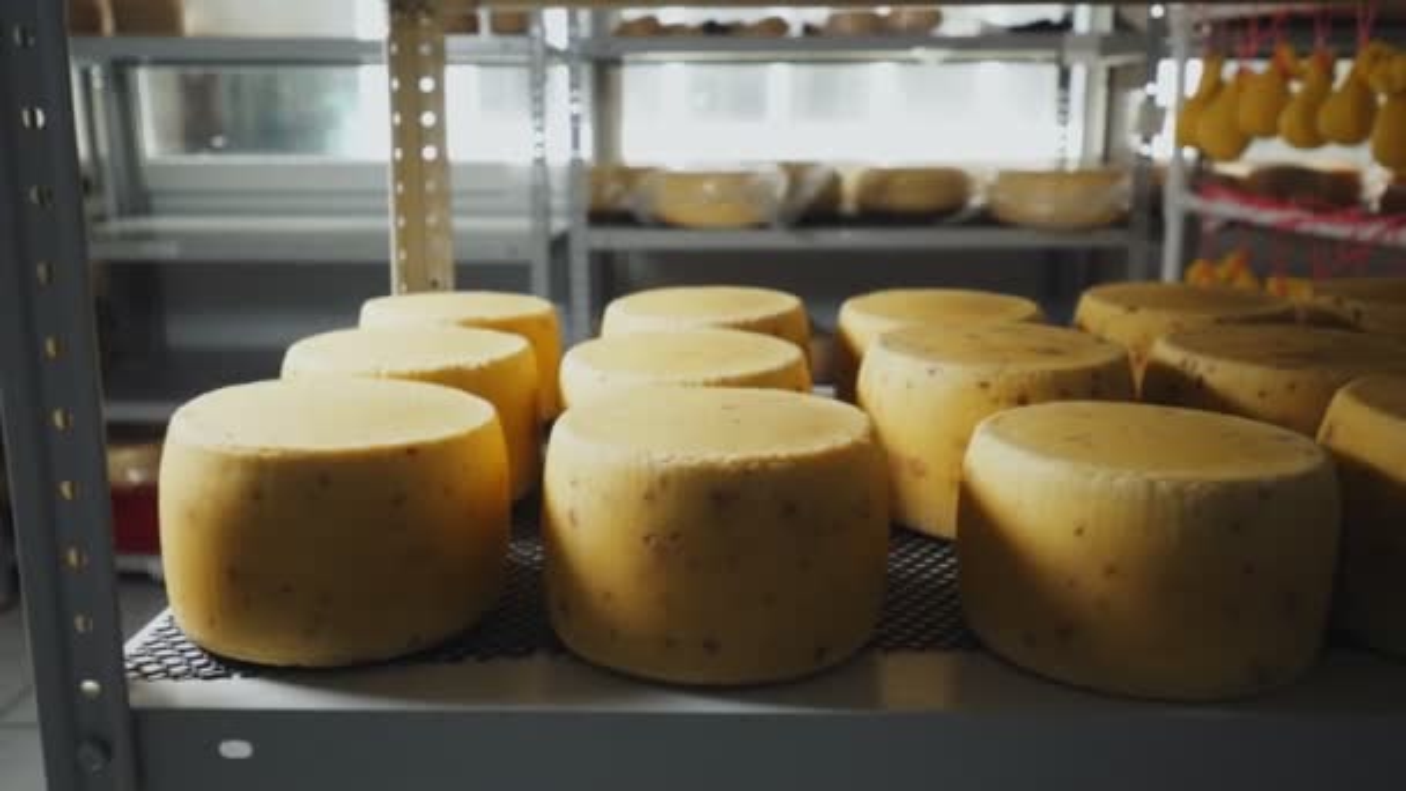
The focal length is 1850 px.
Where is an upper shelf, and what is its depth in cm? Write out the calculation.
Location: (866, 47)
Edges: (579, 47), (1143, 47)
Apparent size = 1143 - 579 = 564 px
Physical size ≈ 98.0 cm
Distance = focal length × physical size / apparent size = 1850 × 98.0 / 564 = 321.5 cm
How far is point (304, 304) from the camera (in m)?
4.106
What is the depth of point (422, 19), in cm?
192.3
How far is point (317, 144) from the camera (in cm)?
399.0
